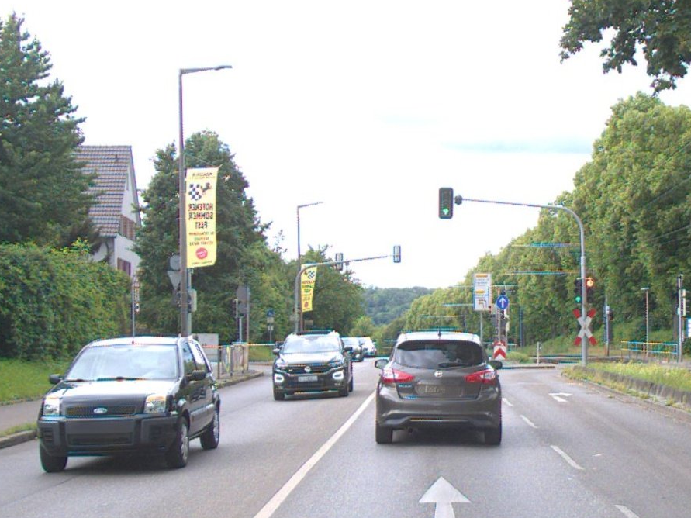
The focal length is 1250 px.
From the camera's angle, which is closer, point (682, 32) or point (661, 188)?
point (682, 32)

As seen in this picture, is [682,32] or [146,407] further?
[682,32]

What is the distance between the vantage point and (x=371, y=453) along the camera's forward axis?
15.9m

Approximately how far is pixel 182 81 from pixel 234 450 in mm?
33586

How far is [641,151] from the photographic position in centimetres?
7297

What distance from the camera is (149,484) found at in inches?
534

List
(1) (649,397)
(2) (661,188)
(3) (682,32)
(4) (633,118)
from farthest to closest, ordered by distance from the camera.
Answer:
(4) (633,118) → (2) (661,188) → (1) (649,397) → (3) (682,32)

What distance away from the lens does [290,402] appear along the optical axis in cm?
2889

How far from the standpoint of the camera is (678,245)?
234ft

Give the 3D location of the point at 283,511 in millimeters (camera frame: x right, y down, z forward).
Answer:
(-525, 2050, 10686)

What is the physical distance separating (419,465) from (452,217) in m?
29.7

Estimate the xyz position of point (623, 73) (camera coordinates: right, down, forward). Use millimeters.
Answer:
(4202, -2682, 18782)

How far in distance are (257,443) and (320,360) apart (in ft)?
39.6

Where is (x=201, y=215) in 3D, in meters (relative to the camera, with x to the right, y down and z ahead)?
(-5.45, -1.55, 48.46)

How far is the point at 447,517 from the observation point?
398 inches

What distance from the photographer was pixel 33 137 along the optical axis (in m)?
39.6

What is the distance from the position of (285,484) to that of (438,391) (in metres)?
4.12

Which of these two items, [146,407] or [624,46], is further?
[624,46]

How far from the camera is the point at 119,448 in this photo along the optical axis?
1503cm

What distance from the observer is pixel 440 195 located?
43541 mm

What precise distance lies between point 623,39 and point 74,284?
74.6 ft

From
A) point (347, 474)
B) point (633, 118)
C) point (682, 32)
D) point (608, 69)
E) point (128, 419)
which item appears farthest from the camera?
point (633, 118)

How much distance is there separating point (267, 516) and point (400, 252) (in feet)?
205
